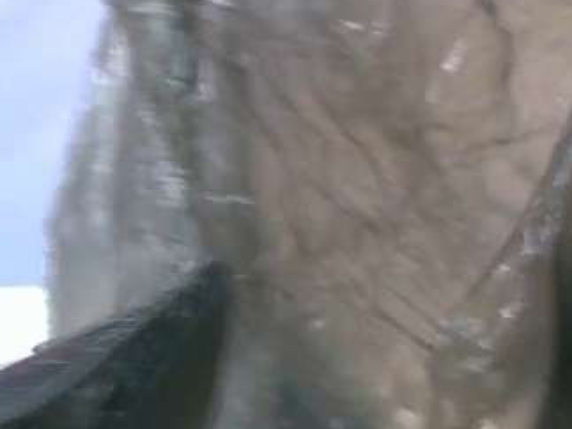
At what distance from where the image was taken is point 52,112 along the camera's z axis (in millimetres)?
714

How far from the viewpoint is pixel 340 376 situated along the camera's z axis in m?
0.141

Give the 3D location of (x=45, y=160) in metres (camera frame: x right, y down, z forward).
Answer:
(-0.211, -0.050, 0.734)

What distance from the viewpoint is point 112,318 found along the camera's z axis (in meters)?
0.116

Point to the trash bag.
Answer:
(383, 144)

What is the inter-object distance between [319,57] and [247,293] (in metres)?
0.049

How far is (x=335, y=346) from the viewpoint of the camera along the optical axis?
0.472ft

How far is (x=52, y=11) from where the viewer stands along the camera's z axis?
66.5 centimetres

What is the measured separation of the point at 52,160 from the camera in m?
0.737

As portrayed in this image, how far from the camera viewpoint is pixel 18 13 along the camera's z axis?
0.655m

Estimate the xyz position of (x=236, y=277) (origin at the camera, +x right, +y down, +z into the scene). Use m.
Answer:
(-0.008, 0.012, 0.148)

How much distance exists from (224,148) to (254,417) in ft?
0.164

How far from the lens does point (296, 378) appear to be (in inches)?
5.65

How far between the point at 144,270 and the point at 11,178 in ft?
2.009
